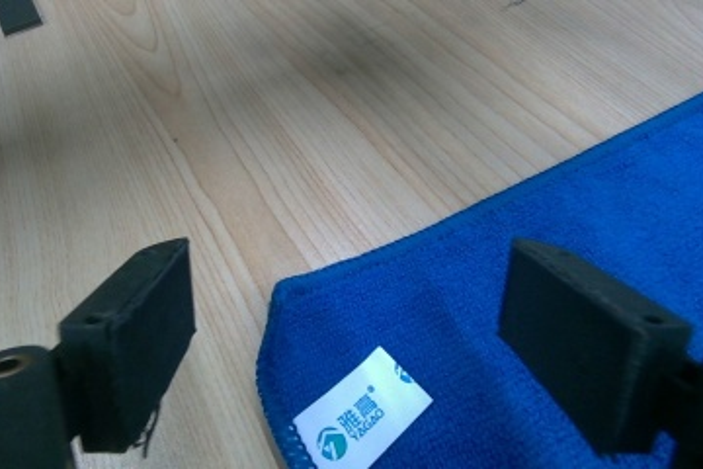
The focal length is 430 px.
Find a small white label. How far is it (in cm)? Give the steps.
Position in the image: (354, 423)
Edge pixels: (333, 390), (388, 445)
Apparent span = √((388 − 333)² + (445 − 390)²) = 78 px
Real span ≈ 2.0 cm
Depth = focal length × real span ÷ apparent span = 430 × 2.0 ÷ 78 = 11.0 cm
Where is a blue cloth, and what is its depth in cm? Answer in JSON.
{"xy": [623, 206], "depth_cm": 14.8}
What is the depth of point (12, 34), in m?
0.232
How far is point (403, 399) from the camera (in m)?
0.119
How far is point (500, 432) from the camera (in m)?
0.113
